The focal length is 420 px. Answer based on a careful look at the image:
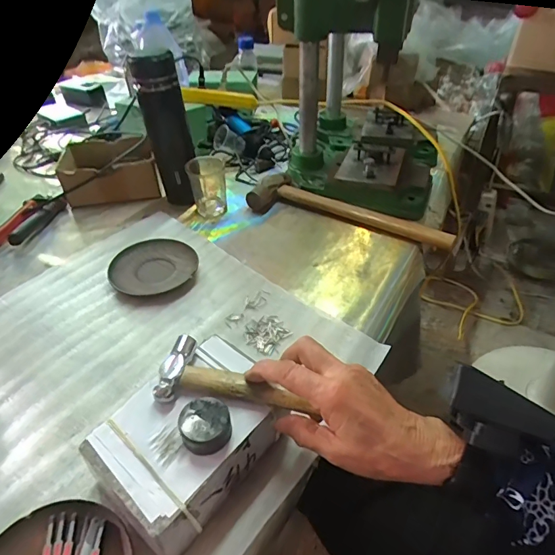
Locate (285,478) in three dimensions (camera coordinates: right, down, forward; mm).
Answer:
(7, 169, 351)

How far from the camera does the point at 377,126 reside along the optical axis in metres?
0.849

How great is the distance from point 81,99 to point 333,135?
0.688 m

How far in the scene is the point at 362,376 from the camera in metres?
0.312

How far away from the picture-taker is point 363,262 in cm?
57.6

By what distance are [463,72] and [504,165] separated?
69.9 centimetres

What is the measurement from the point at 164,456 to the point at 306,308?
0.253m

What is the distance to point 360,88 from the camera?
1101mm

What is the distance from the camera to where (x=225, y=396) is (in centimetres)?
33.9

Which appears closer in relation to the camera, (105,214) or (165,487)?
(165,487)

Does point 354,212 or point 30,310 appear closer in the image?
point 30,310

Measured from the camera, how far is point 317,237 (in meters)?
0.633

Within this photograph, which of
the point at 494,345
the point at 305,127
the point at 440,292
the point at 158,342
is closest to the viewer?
the point at 158,342

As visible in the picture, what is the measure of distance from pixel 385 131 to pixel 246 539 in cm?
75.4

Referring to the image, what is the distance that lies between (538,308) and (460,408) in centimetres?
127.7

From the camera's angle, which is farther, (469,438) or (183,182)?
(183,182)

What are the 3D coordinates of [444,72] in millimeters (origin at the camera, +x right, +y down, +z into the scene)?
(439, -540, 1099)

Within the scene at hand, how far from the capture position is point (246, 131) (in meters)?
0.852

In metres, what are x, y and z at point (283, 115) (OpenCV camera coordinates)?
(0.014, -0.410, 1.055)

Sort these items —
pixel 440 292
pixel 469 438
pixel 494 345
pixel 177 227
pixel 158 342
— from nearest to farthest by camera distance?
1. pixel 469 438
2. pixel 158 342
3. pixel 177 227
4. pixel 494 345
5. pixel 440 292

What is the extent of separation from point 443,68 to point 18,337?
1.136 meters

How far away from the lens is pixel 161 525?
276 millimetres

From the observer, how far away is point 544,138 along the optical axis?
163.8 cm
